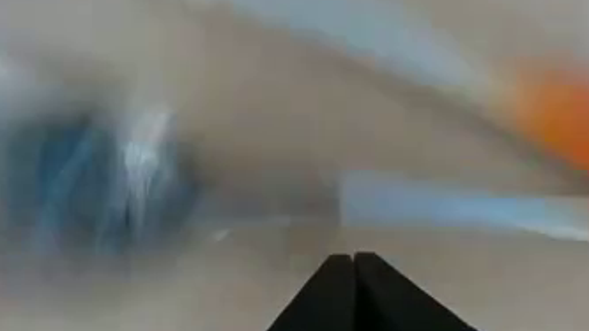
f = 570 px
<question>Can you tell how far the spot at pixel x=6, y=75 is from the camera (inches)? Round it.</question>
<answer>4 inches from the camera.</answer>
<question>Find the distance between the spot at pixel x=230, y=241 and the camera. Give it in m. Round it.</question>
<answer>It's about 0.11 meters away.</answer>
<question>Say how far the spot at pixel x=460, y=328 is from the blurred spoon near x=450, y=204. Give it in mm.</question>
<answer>I get 44 millimeters.</answer>
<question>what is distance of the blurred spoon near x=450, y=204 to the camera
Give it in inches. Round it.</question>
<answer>4 inches or so.</answer>
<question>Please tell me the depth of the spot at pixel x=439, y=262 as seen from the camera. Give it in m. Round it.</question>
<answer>About 0.12 meters from the camera.</answer>
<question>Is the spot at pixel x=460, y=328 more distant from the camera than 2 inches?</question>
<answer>Yep.</answer>
